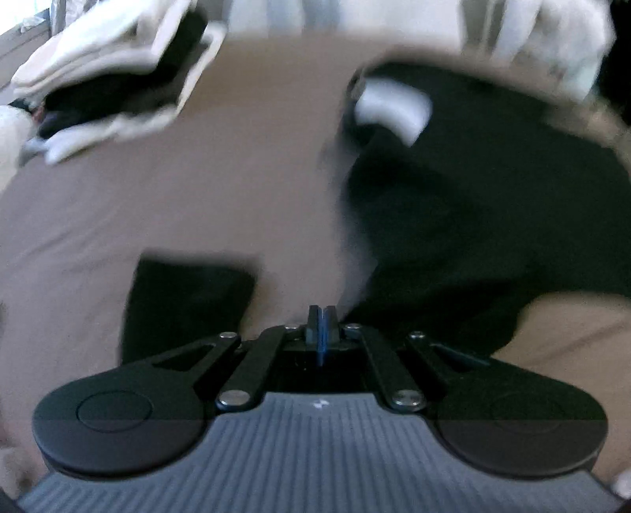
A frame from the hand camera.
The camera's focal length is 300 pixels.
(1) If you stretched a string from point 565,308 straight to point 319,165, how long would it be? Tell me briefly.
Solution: About 266 mm.
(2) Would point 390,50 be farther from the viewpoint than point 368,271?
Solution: yes
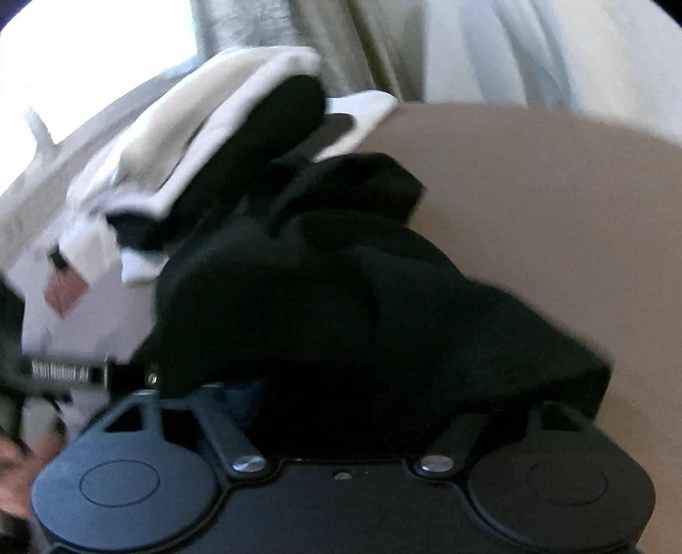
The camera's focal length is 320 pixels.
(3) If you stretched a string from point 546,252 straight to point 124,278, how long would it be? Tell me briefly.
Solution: About 533 mm.
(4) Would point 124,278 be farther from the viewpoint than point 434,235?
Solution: yes
